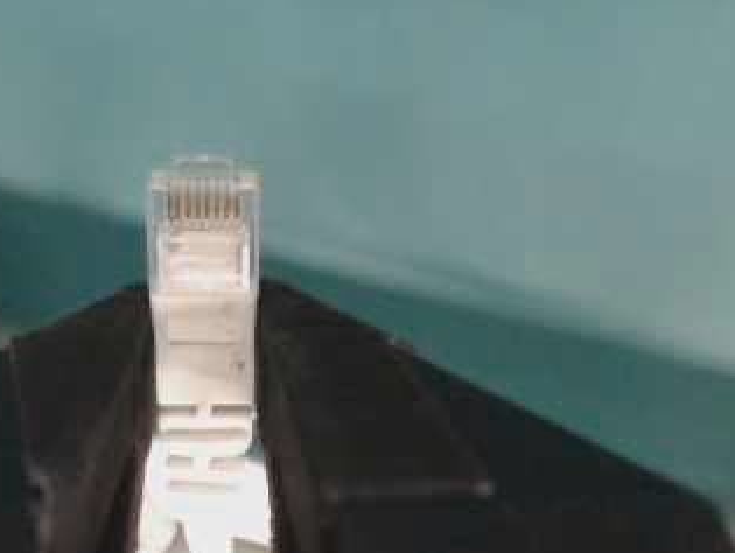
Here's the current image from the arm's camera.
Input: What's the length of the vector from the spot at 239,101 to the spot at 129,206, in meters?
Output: around 0.024 meters
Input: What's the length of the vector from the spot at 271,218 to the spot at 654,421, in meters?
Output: around 0.066 meters
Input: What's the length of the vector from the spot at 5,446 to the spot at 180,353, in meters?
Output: around 0.061 meters
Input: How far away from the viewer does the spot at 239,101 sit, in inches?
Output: around 9.0 inches
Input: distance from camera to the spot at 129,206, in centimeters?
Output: around 23.4 centimeters
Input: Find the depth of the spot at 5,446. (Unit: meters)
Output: around 0.094 meters
